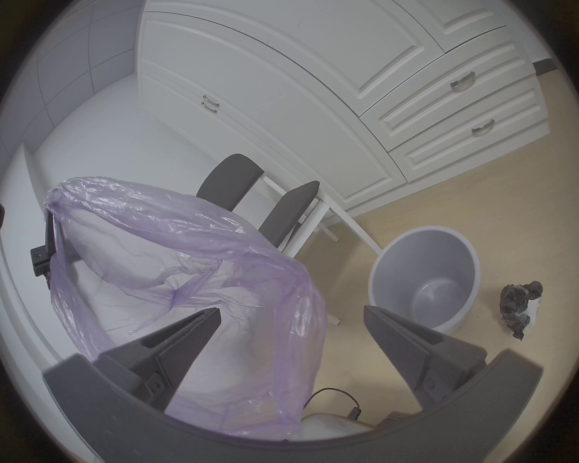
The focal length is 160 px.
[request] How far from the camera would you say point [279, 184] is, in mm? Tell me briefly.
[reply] In this image, the depth of point [279, 184] is roughly 962 millimetres.
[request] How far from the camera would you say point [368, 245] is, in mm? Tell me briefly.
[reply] In this image, the depth of point [368, 245] is roughly 558 millimetres.
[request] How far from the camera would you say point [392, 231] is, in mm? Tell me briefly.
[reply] In this image, the depth of point [392, 231] is roughly 630 millimetres.
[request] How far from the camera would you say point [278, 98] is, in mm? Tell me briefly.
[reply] In this image, the depth of point [278, 98] is roughly 522 millimetres.
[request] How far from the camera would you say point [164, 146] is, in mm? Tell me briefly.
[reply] In this image, the depth of point [164, 146] is roughly 844 millimetres.
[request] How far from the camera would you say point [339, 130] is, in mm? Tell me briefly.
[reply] In this image, the depth of point [339, 130] is roughly 551 millimetres.
